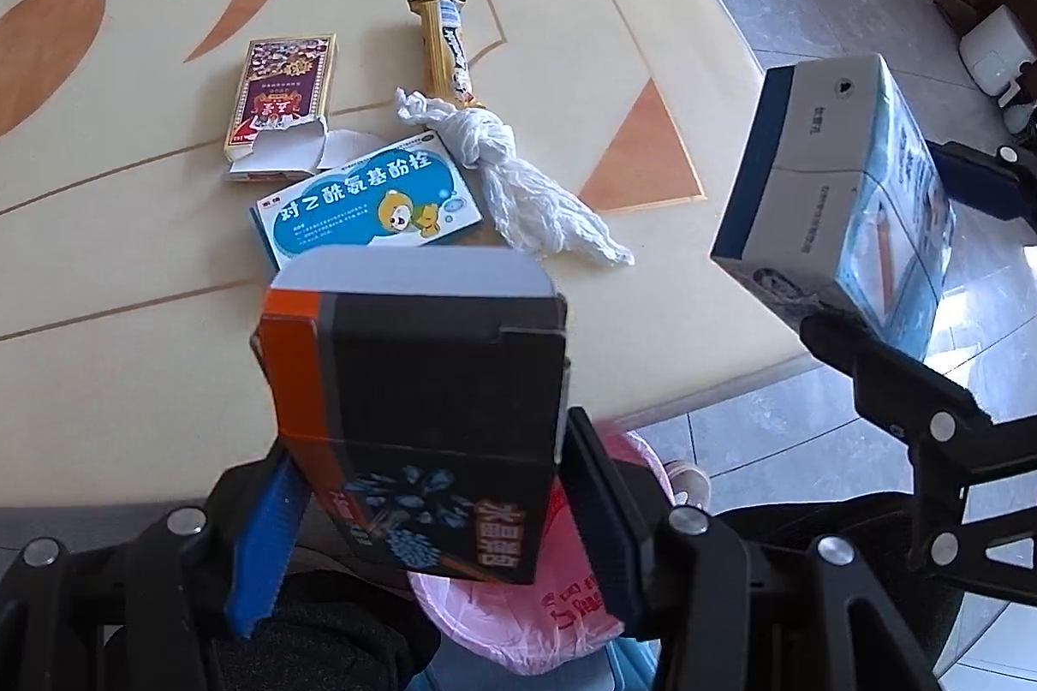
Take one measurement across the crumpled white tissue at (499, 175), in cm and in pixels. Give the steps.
Physical size ≈ 13.6 cm
Edge pixels: (415, 91), (579, 255)
Size in the image = √((579 - 415)² + (255 - 91)²) = 232 px
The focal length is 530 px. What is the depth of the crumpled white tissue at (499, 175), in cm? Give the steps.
Depth = focal length × physical size / size in the image = 530 × 13.6 / 232 = 31.1 cm
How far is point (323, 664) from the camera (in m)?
0.315
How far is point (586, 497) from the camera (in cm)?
9.3
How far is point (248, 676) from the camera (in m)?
0.258
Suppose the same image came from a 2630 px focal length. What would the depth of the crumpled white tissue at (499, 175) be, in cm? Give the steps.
Depth = focal length × physical size / size in the image = 2630 × 13.6 / 232 = 154.2 cm
